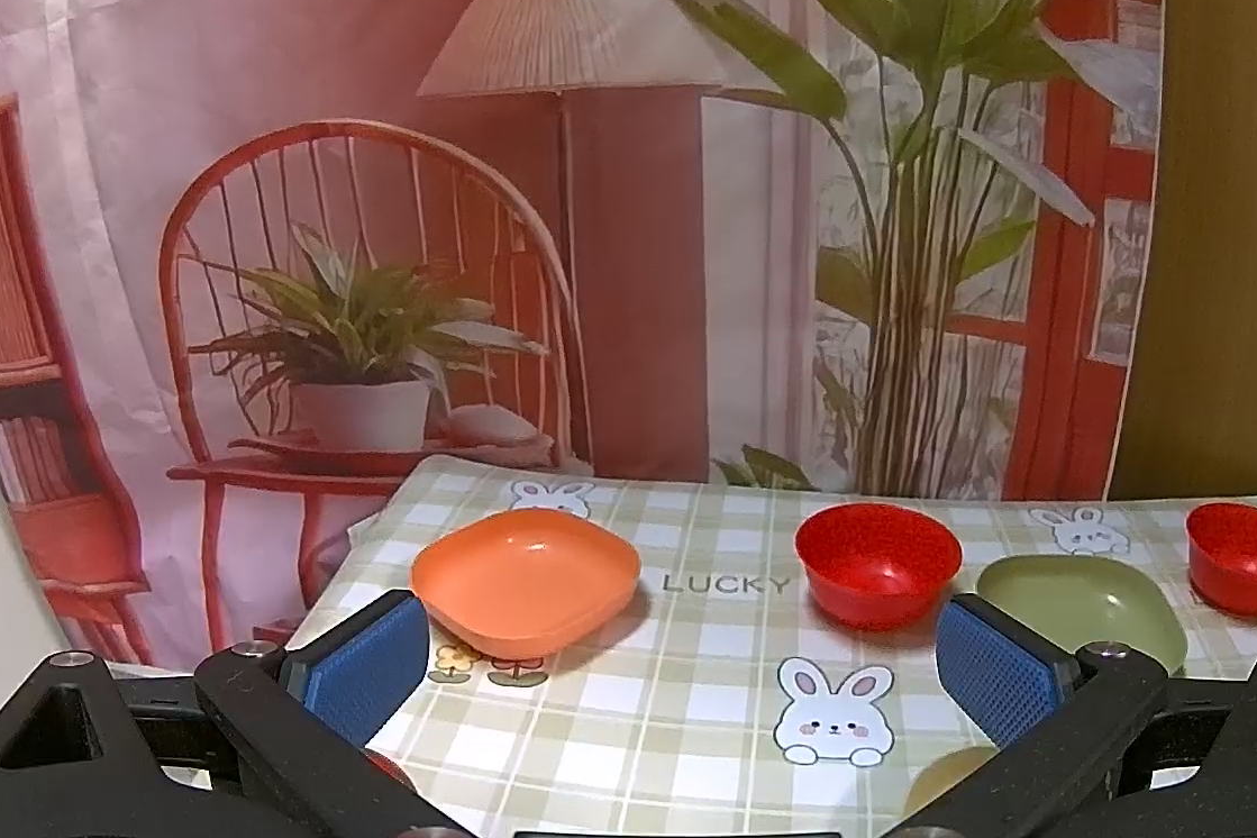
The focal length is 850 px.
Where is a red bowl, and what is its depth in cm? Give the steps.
Pixel: (877, 563)
Endpoints: (804, 566), (959, 566)
Apparent span = 959 - 804 = 155 px
Physical span ≈ 10.9 cm
Depth = focal length · physical span / apparent span = 850 · 10.9 / 155 = 59.8 cm
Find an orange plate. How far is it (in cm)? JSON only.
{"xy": [522, 583], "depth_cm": 57.9}
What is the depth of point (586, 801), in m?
0.413
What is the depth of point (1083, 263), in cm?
62.5
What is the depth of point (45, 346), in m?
0.706
